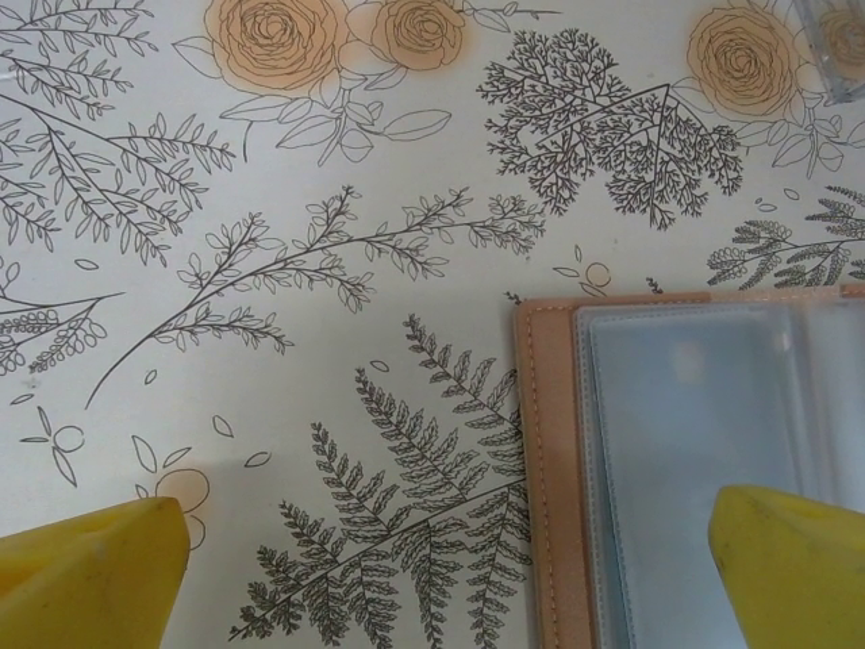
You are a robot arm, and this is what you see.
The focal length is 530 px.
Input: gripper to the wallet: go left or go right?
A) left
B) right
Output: B
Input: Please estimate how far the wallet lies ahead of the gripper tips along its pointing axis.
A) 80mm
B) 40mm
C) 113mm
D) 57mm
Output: D
